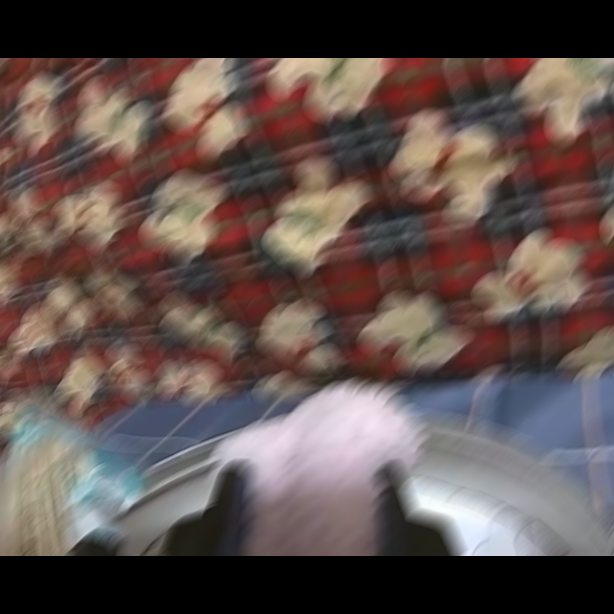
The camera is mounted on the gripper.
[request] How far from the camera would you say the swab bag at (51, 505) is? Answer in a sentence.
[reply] From the viewpoint of this photo, the swab bag at (51, 505) is 0.139 meters away.
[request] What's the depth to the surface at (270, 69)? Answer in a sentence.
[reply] In this image, the depth of the surface at (270, 69) is roughly 0.300 meters.
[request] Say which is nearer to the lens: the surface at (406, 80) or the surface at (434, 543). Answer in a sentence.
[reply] Of the two, the surface at (406, 80) and the surface at (434, 543), the one nearest the camera is the surface at (434, 543).
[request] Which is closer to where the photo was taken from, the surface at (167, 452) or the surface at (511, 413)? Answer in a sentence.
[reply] In the comparison between the surface at (167, 452) and the surface at (511, 413), the closer to the camera is the surface at (511, 413).
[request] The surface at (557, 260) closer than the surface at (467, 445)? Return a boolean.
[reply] False
